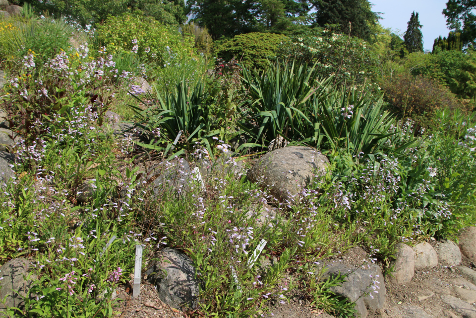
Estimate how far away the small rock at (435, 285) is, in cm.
339.6
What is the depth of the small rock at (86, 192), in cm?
295.3
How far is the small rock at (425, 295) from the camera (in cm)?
320.7
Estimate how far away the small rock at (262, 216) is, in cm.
324.6
